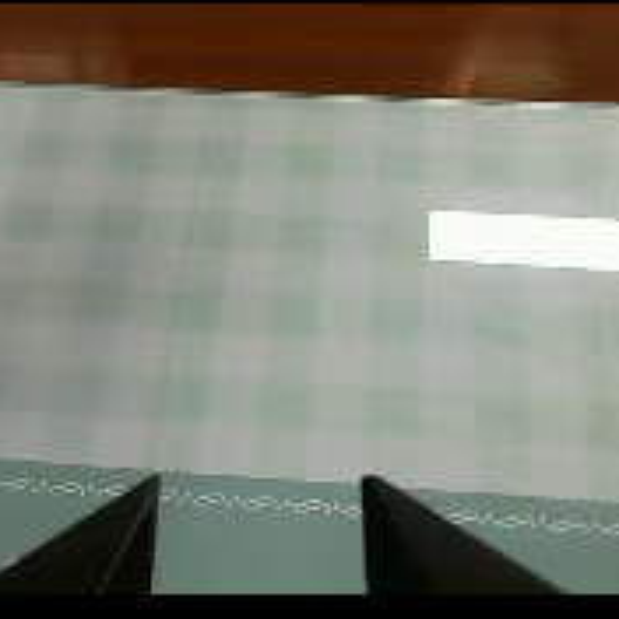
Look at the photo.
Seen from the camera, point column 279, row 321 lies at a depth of 0.634 m.
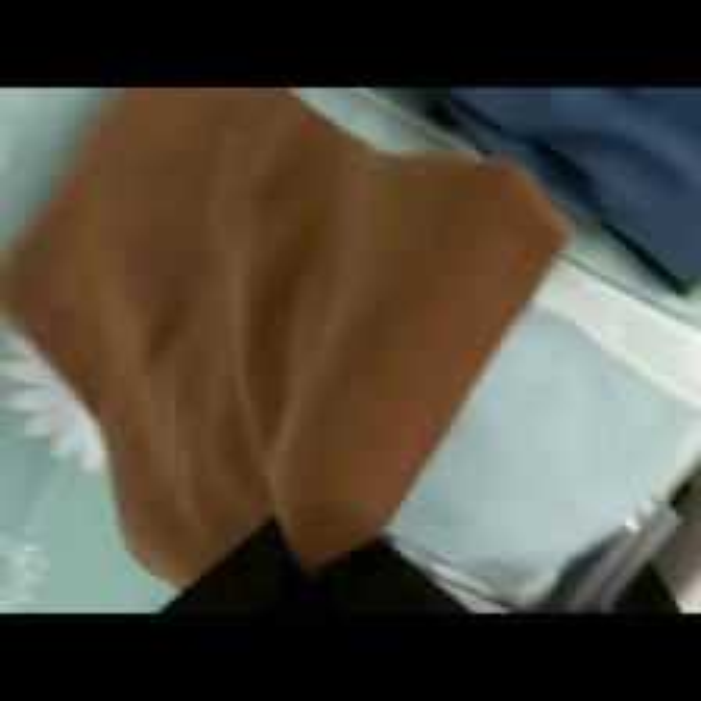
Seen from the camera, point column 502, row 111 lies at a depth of 0.368 m.
